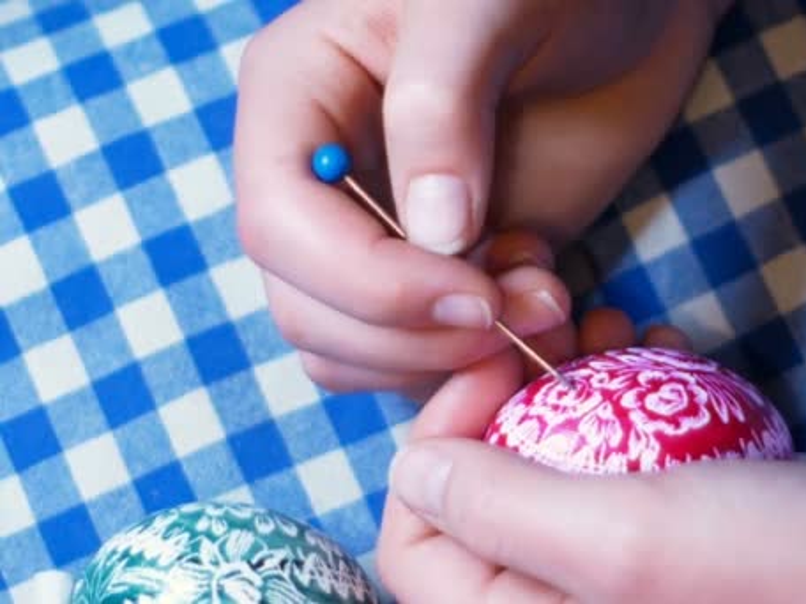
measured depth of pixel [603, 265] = 42 cm
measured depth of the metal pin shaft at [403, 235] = 36 cm
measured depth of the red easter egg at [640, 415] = 33 cm
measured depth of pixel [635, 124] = 41 cm
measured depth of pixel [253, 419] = 42 cm
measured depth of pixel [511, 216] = 40 cm
